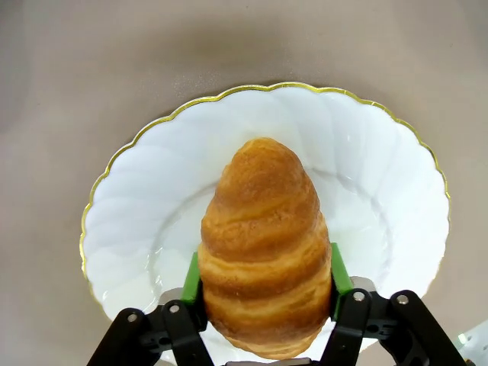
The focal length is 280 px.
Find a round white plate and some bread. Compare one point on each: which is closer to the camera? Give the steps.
Round white plate: pixel (378, 179), depth ≈ 12.0 cm
Bread: pixel (264, 249), depth ≈ 9.7 cm
Compare the depths: 9.7 < 12.0
Closer: bread
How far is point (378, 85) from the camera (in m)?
0.11
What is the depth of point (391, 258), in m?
0.15
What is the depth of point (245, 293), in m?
0.10
